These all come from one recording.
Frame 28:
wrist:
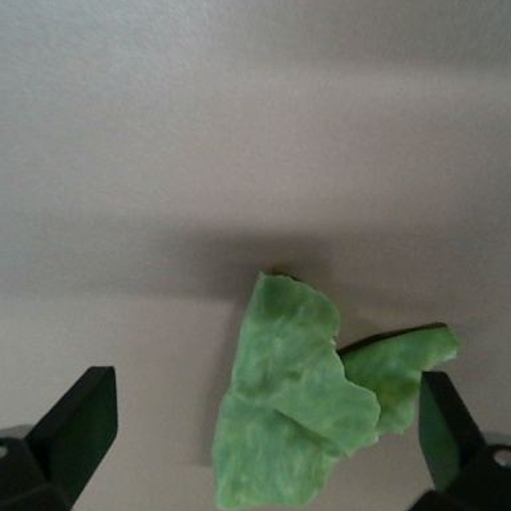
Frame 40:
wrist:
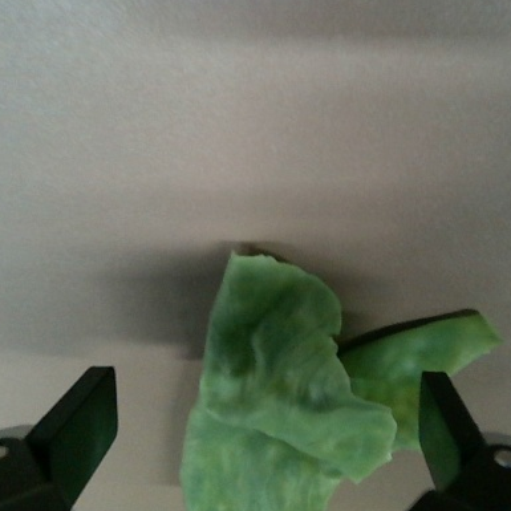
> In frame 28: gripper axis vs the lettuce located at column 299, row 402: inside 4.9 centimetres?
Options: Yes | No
Yes
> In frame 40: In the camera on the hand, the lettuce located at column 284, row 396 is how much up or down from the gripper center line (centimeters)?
up: 0.5 centimetres
